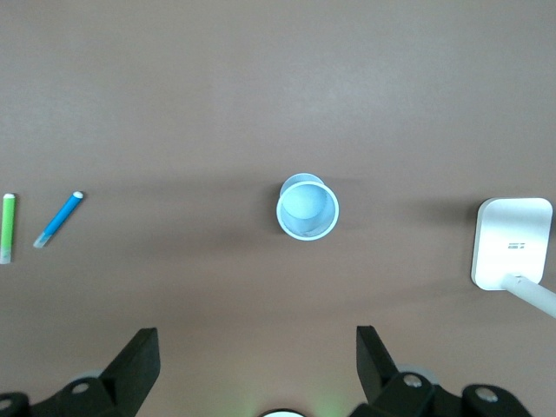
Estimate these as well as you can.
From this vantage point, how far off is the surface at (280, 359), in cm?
Approx. 65.6 cm.
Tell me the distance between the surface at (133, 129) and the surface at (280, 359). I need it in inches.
Approx. 19.7 in.
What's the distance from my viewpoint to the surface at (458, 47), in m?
Approx. 0.524 m.
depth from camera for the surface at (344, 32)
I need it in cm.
Approx. 52.2 cm.
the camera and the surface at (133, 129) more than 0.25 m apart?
Yes.
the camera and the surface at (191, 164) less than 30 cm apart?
No.
